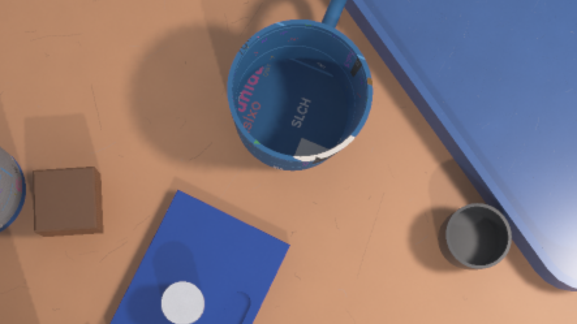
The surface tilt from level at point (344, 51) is 86 degrees.
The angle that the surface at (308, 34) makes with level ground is 86 degrees.
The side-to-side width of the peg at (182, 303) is 2.9cm.
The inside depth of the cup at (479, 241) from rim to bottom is 2.9cm.
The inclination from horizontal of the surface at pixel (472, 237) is 0 degrees.
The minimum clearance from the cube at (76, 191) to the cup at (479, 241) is 23.9cm.
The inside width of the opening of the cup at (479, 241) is 4.1cm.
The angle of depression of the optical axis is 80 degrees.
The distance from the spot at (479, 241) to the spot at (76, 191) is 28.8cm.
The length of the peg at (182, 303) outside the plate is 2.9cm.
